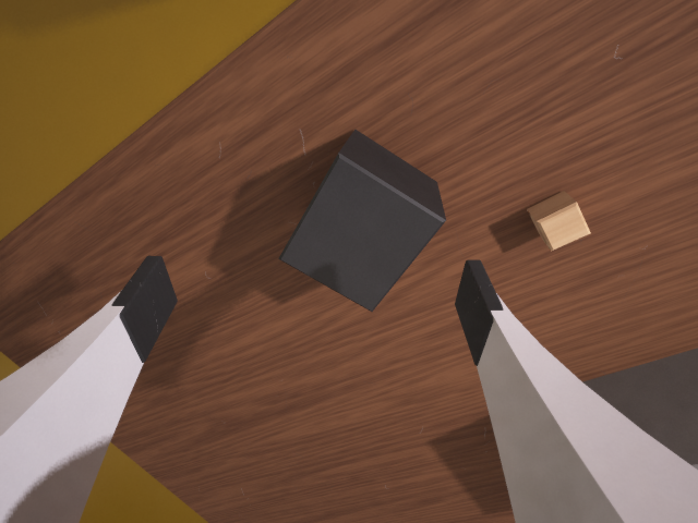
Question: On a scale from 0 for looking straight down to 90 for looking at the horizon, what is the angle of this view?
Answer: 30°

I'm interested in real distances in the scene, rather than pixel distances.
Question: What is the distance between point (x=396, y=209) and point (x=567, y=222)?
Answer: 4.1 inches

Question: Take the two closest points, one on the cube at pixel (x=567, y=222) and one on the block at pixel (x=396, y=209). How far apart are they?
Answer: 2.2 inches

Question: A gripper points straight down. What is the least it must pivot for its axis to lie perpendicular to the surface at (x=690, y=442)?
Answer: 90°

